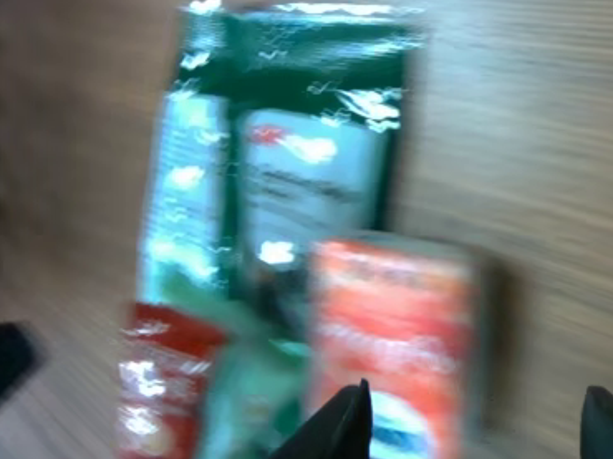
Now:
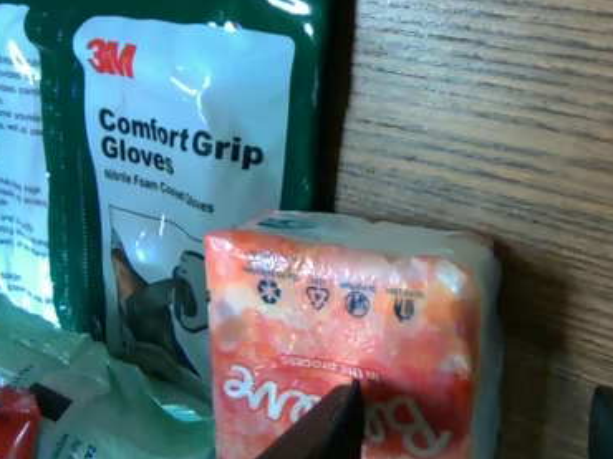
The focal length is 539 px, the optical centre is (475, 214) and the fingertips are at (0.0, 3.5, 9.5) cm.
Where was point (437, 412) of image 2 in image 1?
[448, 347]
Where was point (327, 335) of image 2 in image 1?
[386, 299]
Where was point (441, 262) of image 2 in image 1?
[457, 262]
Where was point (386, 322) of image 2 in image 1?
[420, 292]
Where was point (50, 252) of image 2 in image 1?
[218, 249]
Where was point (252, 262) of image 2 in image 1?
[345, 257]
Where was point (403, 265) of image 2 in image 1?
[431, 262]
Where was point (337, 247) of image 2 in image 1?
[394, 250]
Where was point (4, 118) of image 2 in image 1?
[193, 166]
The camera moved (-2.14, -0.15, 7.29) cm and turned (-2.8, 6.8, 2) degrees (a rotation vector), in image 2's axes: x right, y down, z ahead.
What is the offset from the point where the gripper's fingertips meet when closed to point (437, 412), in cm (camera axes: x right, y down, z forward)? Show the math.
Same point in image 1: (448, 347)
Lens distortion: small
Without the rotation = (448, 347) rotated by (2.8, -6.8, -2) degrees = (388, 323)
Parallax in y = 323 - 412 = -89 px
Pixels from centre = 323 - 214 = 109 px
Depth = (focal length × move down - pixels from centre × move ahead) / parallax = (539 × (-0.15) - 109 × 7.29) / (-89) = (-80.85 - 794.61) / (-89) = -875.46 / (-89) = 9.8 cm
Right of the camera = (x - centre x) × depth / focal length = (437 - 475) × 9.8 / 539 = -0.7 cm
Down from the camera = (y - centre y) × depth / focal length = (412 - 214) × 9.8 / 539 = 3.6 cm
From the fingertips = (right, down, depth) - fingertips = (-0.7, 3.6, 9.8) - (0.0, 3.5, 9.5) = (-0.7, 0.1, 0.3) cm
Would closing now pinch that exact spot? yes
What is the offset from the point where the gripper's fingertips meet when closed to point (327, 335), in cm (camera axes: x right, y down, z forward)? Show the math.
Same point in image 1: (386, 299)
Lens distortion: small
Without the rotation = (386, 299) rotated by (2.8, -6.8, -2) degrees = (322, 278)
Parallax in y = 278 - 335 = -57 px
Pixels from centre = 278 - 214 = 64 px
Depth = (focal length × move down - pixels from centre × move ahead) / parallax = (539 × (-0.15) - 64 × 7.29) / (-57) = (-80.85 - 466.56) / (-57) = -547.41 / (-57) = 9.6 cm
Right of the camera = (x - centre x) × depth / focal length = (327 - 475) × 9.6 / 539 = -2.6 cm
Down from the camera = (y - centre y) × depth / focal length = (335 - 214) × 9.6 / 539 = 2.2 cm
From the fingertips = (right, down, depth) - fingertips = (-2.6, 2.2, 9.6) - (0.0, 3.5, 9.5) = (-2.6, -1.3, 0.1) cm
Would closing now pinch that exact spot? maybe
